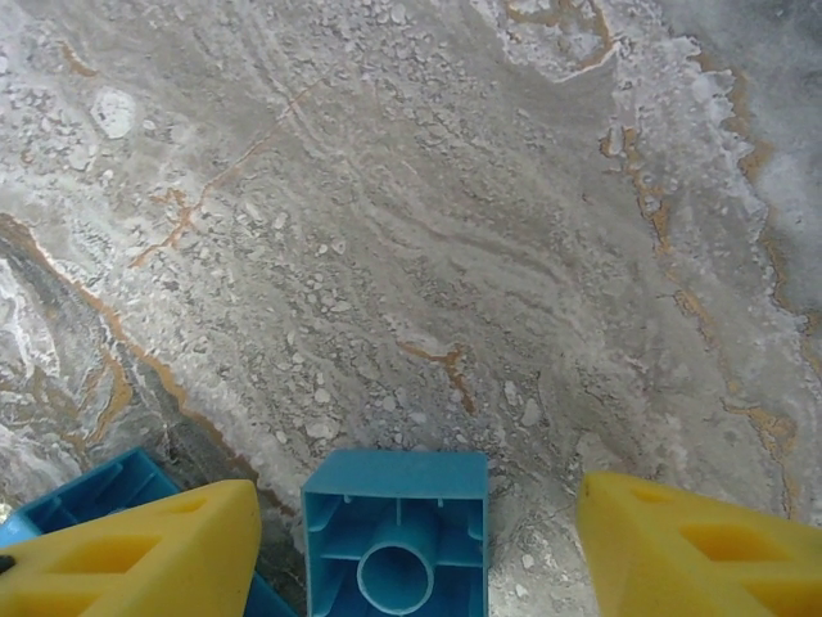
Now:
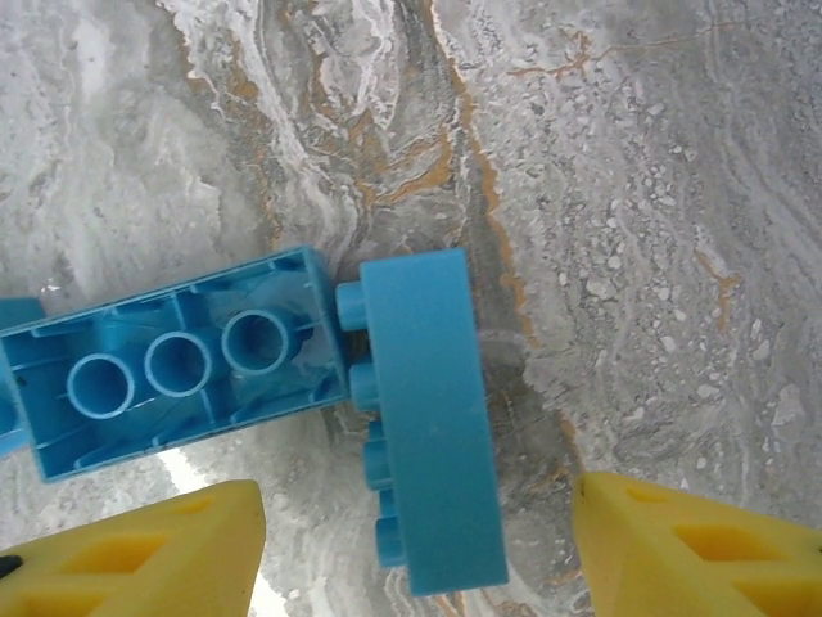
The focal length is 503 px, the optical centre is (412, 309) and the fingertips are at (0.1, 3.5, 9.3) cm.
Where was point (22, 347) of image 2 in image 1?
out of view
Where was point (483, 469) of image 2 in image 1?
out of view
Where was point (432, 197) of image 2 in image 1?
[127, 417]
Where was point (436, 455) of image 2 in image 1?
out of view
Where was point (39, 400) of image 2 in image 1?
out of view
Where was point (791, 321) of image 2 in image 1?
[549, 365]
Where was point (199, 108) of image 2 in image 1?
out of view
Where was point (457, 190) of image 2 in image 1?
[145, 400]
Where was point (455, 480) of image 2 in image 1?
out of view
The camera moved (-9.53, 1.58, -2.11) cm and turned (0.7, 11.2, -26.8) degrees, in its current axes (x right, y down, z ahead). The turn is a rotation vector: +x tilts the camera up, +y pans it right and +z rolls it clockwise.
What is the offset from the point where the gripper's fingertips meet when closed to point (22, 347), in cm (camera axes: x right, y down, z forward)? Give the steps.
In image 1: out of view, so can't triangulate
Depth ≈ 9.8 cm
Right of the camera = (x − centre x) × depth ÷ focal length = (22 − 412) × 9.8 ÷ 503 = -7.6 cm
Down from the camera = (y − centre y) × depth ÷ focal length = (347 − 309) × 9.8 ÷ 503 = 0.7 cm
Offset = (right, down, depth) − fingertips = (-7.6, 0.7, 9.8) − (0.1, 3.5, 9.3) = (-7.7, -2.8, 0.5) cm
Would the fingertips close on that exact spot? no
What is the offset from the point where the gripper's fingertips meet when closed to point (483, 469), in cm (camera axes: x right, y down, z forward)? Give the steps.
In image 1: out of view, so can't triangulate
Depth ≈ 9.2 cm
Right of the camera = (x − centre x) × depth ÷ focal length = (483 − 412) × 9.2 ÷ 503 = 1.3 cm
Down from the camera = (y − centre y) × depth ÷ focal length = (469 − 309) × 9.2 ÷ 503 = 2.9 cm
Offset = (right, down, depth) − fingertips = (1.3, 2.9, 9.2) − (0.1, 3.5, 9.3) = (1.2, -0.6, -0.1) cm
Would the fingertips close on that exact spot? yes
